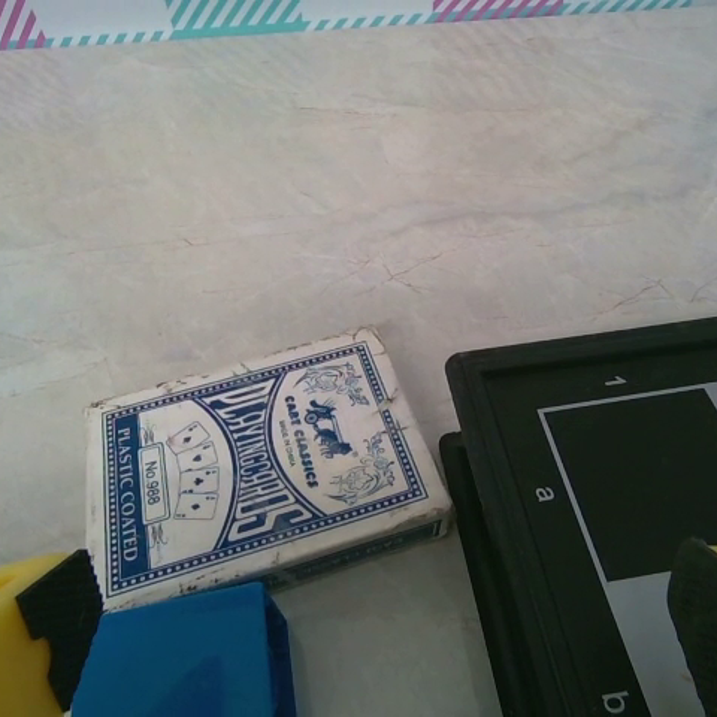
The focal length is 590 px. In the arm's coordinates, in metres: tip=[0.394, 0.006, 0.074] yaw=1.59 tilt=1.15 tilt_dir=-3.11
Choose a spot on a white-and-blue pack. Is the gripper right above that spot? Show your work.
White-and-blue pack: pixel (265, 462)
Going straight down, the gripper lands at: (395, 672)
Offset right in the picture ≈ -0.033 m
Offset up in the picture ≈ 0.047 m
Picture right, in the arm's axes = (cos(yaw), sin(yaw)) = (cos(1.59), sin(1.59)) = (-0.019, 1.000)
Picture up, in the arm's axes = (-sin(yaw), cos(yaw)) = (-1.000, -0.019)
Move = offset right × picture right + offset up × picture up = -0.033 × (-0.019, 1.000) + 0.047 × (-1.000, -0.019) = (-0.046, -0.034) m
Target = tip + move = (0.394, 0.006) + (-0.046, -0.034) = (0.348, -0.028) m
Length of the move = √((-0.046)² + (-0.034)²) = 0.057 m
Lined up (within 0.02 m)? 0.057 ≥ 0.02, so no
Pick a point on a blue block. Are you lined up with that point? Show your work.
Blue block: pixel (182, 656)
Going straight down, the gripper lands at: (395, 672)
Offset right in the picture ≈ -0.042 m
Offset up in the picture ≈ -0.003 m
Picture right, in the arm's axes = (cos(yaw), sin(yaw)) = (cos(1.59), sin(1.59)) = (-0.019, 1.000)
Picture up, in the arm's axes = (-sin(yaw), cos(yaw)) = (-1.000, -0.019)
Move = offset right × picture right + offset up × picture up = -0.042 × (-0.019, 1.000) + (-0.003) × (-1.000, -0.019) = (0.004, -0.042) m
Target = tip + move = (0.394, 0.006) + (0.004, -0.042) = (0.398, -0.036) m
Length of the move = √(0.004² + (-0.042)²) = 0.042 m
Lined up (within 0.02 m)? 0.042 ≥ 0.02, so no
